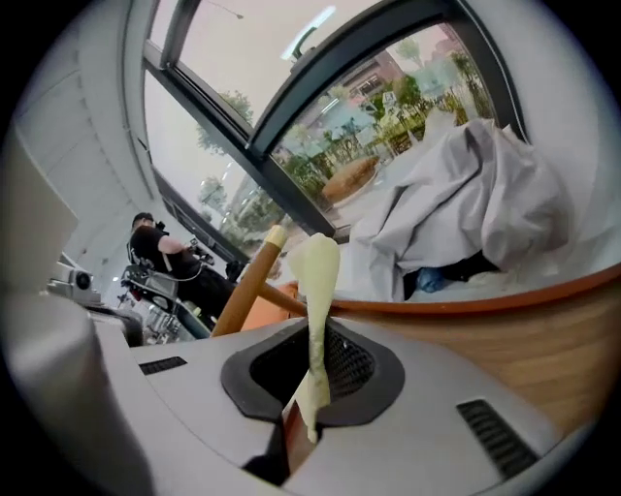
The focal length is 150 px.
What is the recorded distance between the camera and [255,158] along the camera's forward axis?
0.60 meters

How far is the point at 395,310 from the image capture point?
14.3 centimetres

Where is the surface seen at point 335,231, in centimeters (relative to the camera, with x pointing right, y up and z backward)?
(11.5, 9.4, -88.1)

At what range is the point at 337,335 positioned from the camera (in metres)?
0.08

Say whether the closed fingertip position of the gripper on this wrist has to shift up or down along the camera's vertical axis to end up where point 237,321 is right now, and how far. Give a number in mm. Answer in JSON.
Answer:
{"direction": "down", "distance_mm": 29}

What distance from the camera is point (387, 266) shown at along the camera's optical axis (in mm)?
421

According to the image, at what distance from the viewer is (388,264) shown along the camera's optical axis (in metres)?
0.42

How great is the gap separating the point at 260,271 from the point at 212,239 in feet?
7.06

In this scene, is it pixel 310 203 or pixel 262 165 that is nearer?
pixel 262 165

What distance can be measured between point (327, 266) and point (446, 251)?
0.31m

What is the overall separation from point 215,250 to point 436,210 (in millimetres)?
2939

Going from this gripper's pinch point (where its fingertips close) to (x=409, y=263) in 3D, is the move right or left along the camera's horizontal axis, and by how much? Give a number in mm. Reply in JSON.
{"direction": "right", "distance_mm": 282}

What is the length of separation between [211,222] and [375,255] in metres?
2.10

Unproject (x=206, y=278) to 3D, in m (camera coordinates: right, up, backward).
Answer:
(-0.750, -0.220, -0.848)

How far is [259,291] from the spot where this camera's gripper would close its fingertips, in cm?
8.4

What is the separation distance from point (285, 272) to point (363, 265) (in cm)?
68.5

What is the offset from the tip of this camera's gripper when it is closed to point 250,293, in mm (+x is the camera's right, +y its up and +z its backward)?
(-68, -1, -49)

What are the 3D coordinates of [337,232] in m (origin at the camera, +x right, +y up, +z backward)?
(0.124, 0.080, -0.858)

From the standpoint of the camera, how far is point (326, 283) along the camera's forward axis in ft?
0.33

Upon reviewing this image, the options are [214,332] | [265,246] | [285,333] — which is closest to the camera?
[285,333]

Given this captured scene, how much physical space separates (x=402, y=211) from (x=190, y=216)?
90.14 inches

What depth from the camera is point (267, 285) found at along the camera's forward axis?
0.573ft

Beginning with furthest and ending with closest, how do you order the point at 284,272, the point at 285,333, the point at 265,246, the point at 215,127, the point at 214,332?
the point at 284,272 → the point at 215,127 → the point at 265,246 → the point at 214,332 → the point at 285,333

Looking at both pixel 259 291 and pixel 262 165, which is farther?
pixel 262 165

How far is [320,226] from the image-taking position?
81.8 centimetres

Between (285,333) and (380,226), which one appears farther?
(380,226)

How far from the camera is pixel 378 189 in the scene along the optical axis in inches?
28.58
